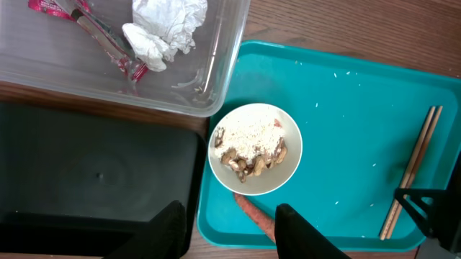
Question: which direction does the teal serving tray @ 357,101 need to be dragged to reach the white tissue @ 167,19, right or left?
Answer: left

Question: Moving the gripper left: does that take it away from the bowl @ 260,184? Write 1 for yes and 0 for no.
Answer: 1

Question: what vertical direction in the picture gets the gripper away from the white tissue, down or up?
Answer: down

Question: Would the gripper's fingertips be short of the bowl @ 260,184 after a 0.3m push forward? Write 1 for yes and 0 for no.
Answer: 0

